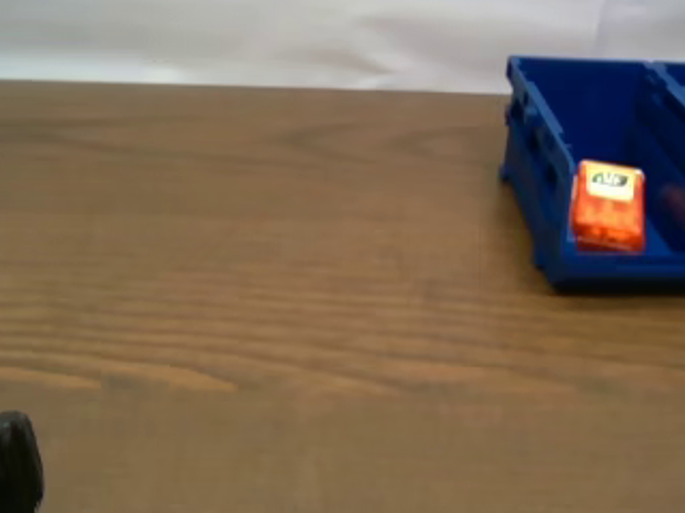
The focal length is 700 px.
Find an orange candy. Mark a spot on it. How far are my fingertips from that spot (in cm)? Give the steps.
Where the fingertips would meet: at (362, 463), depth: about 9.6 cm
Orange candy: at (606, 189), depth: about 39.4 cm
Ahead = object depth - fingertip depth = 39.4 - 9.6 = 29.8 cm
Right of the fingertips: about 13.9 cm
Down from the fingertips: about -4.5 cm
Straight-line distance = sqrt(ahead^2 + right^2 + down^2) = sqrt(29.8^2 + 13.9^2 + (-4.5)^2) = 33.2 cm
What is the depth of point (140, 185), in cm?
47.2
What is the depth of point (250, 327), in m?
0.36
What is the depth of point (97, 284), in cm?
38.3
